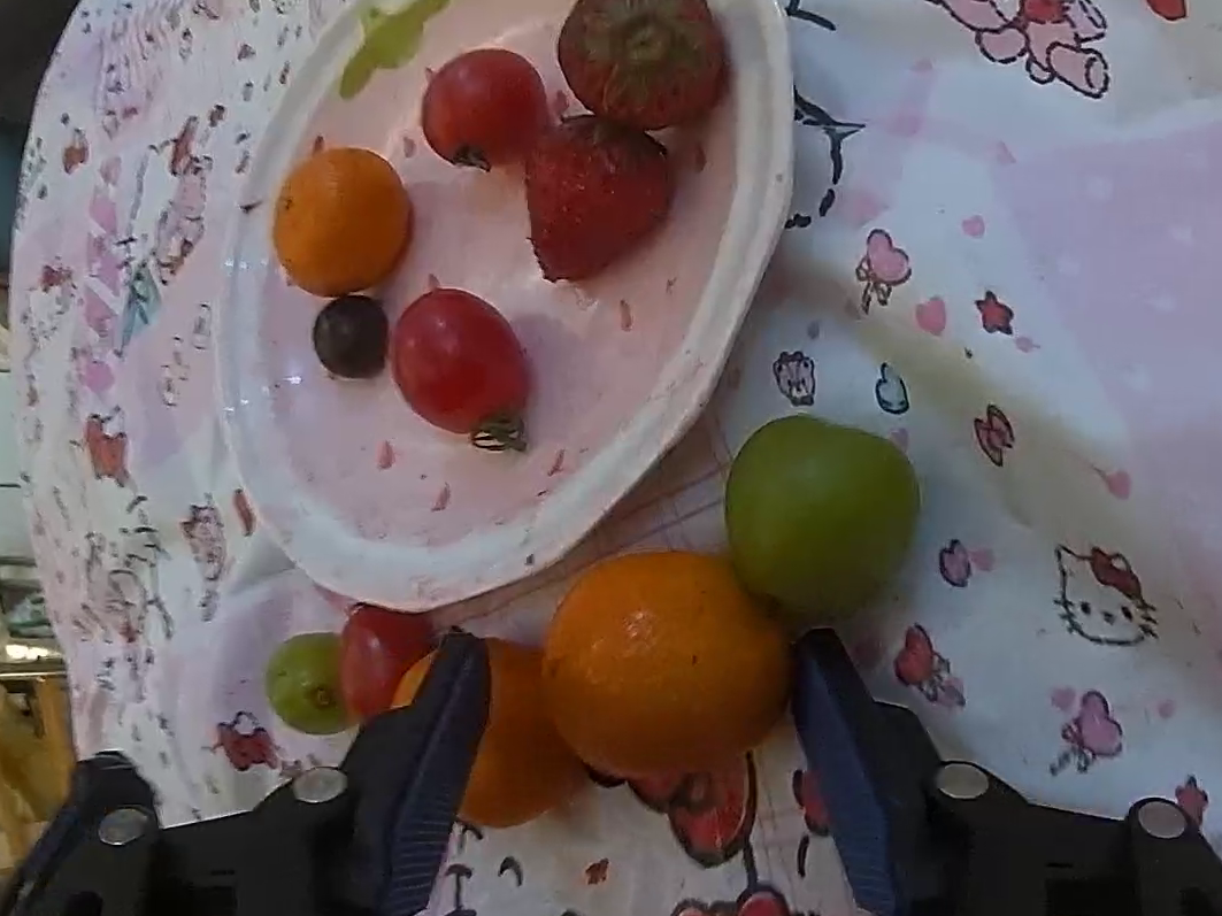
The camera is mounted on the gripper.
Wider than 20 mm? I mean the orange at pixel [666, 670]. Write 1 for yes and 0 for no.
1
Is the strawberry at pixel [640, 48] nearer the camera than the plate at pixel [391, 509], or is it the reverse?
The strawberry is the nearer one.
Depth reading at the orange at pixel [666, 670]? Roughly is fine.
It's roughly 104 mm from the lens.
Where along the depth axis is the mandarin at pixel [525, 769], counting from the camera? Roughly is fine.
It's about 132 mm away.
